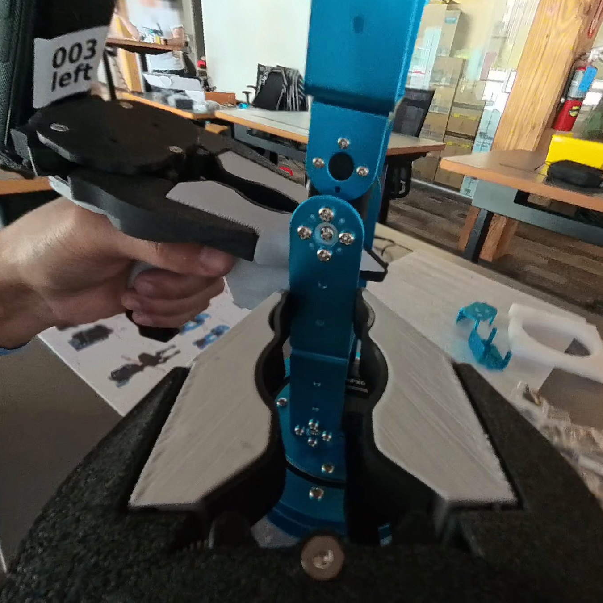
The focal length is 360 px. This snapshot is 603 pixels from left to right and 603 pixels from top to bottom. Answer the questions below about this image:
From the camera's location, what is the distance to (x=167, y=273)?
0.200 m

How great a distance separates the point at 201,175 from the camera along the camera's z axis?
19.2cm

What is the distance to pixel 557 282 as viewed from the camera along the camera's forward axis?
2374mm

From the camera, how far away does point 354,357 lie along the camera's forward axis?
180 mm

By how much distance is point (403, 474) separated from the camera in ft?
0.208

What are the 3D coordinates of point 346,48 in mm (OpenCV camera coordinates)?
(11, -60, 90)

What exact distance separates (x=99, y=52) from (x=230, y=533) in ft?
0.662

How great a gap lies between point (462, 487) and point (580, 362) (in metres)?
0.486

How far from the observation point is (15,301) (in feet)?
0.691

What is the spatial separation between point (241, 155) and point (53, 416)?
309 mm

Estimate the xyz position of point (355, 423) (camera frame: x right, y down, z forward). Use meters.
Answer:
(0.029, 0.063, 0.179)

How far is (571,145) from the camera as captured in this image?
1328 millimetres

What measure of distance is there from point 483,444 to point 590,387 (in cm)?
47.6

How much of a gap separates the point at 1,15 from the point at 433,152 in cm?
482.0

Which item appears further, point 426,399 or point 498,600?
point 426,399

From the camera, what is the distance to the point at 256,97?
11.698 feet

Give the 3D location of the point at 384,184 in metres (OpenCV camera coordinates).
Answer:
(0.459, -0.625, 1.968)

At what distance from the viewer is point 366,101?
97 mm

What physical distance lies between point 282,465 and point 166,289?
151 millimetres

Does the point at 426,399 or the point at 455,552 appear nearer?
the point at 455,552
